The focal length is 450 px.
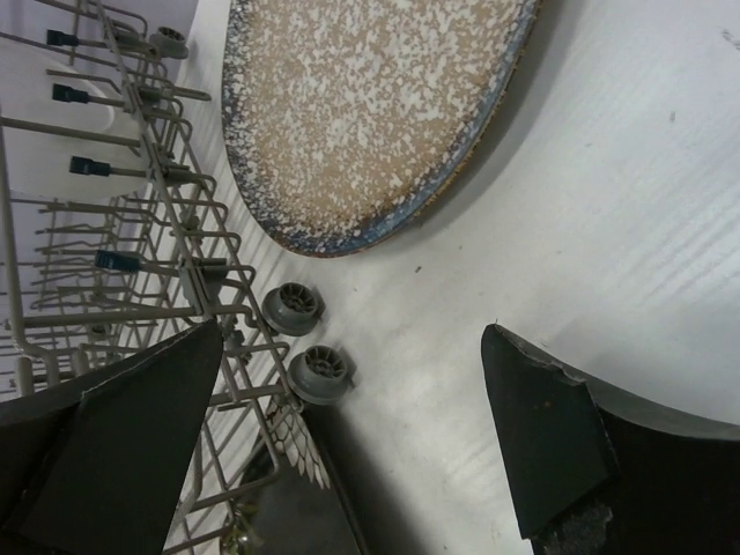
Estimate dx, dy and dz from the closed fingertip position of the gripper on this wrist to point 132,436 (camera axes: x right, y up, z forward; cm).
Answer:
(-4.3, -1.5, -5.6)

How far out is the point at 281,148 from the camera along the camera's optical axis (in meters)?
0.309

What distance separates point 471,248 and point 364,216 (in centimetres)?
6.3

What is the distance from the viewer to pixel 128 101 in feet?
1.083

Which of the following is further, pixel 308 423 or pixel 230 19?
pixel 230 19

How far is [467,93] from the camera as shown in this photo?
190mm

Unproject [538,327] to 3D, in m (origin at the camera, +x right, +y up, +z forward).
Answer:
(0.066, -0.017, 0.178)

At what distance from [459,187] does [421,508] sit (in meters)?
0.159

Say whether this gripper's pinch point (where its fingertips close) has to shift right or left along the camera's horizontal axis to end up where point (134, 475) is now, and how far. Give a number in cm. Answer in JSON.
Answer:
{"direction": "left", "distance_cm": 4.4}

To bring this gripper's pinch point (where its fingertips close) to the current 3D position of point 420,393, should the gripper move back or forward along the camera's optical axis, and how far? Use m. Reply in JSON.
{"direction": "forward", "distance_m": 0.077}

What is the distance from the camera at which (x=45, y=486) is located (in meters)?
0.069

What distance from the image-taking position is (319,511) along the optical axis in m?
0.272

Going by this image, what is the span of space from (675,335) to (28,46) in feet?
1.694

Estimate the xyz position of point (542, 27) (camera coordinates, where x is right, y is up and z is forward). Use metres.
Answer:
(0.067, 0.100, 0.175)

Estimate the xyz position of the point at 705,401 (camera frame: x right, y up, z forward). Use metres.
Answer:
(0.102, -0.036, 0.136)

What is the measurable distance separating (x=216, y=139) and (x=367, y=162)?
0.231 meters

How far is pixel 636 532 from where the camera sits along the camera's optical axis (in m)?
0.070

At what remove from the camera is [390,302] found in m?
0.242

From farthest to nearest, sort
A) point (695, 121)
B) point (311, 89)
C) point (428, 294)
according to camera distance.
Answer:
point (311, 89)
point (428, 294)
point (695, 121)

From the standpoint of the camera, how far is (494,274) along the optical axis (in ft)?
0.634

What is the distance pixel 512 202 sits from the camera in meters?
0.186

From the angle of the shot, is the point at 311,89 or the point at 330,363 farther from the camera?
the point at 311,89

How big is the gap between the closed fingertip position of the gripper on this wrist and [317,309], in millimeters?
145

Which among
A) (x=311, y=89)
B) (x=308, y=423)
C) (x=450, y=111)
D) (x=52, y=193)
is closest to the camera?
(x=450, y=111)

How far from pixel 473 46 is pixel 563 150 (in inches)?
2.41

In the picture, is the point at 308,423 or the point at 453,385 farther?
the point at 308,423
